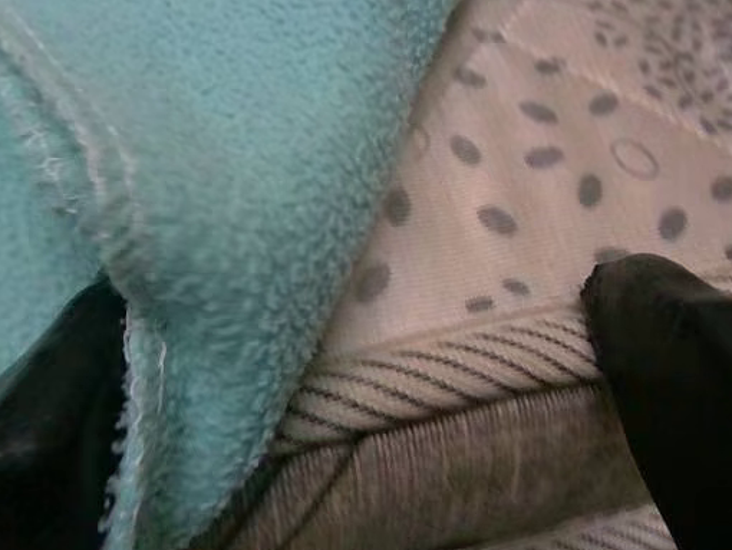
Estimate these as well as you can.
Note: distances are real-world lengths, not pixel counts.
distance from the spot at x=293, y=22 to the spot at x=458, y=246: 0.05 meters.
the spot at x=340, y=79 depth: 0.09 meters.
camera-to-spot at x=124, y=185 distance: 0.07 meters.
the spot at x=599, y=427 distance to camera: 0.10 meters.
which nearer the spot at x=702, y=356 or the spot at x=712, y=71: The spot at x=702, y=356.
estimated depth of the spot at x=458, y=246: 0.10 meters.
